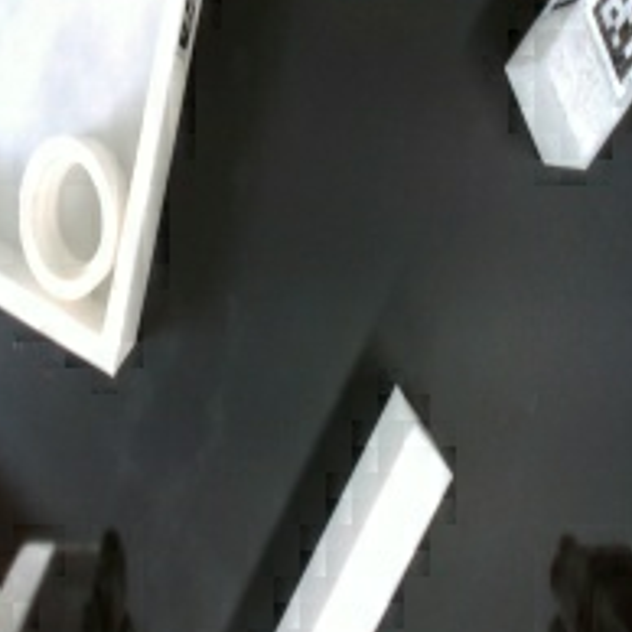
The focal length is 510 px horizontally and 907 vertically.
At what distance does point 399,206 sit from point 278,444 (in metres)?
0.08

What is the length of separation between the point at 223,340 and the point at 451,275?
0.329ft

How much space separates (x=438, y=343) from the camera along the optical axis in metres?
0.23

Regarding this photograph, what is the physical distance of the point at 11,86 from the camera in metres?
0.20

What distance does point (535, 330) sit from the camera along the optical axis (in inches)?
9.17

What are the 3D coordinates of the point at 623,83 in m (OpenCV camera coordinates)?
(0.114, -0.049, 0.194)

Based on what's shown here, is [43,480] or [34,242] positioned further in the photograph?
[43,480]

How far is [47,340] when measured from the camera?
0.21m

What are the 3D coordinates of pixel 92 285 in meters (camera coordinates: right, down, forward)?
(-0.080, -0.006, 0.183)

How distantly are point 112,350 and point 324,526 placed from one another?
0.336ft

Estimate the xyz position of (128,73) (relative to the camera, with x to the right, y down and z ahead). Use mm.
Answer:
(-74, -54, 201)

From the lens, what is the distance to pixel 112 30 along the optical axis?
199mm

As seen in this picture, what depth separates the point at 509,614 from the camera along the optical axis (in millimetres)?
247

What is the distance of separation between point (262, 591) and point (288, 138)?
0.12 m

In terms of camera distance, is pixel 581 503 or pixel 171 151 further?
pixel 581 503

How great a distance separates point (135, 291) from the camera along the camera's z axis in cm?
19.3

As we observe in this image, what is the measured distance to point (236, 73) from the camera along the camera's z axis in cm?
20.8

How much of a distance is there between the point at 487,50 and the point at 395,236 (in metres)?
0.06

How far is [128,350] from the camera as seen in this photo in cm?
21.0

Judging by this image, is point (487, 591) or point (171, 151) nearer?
point (171, 151)

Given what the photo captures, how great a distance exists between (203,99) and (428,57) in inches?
3.67
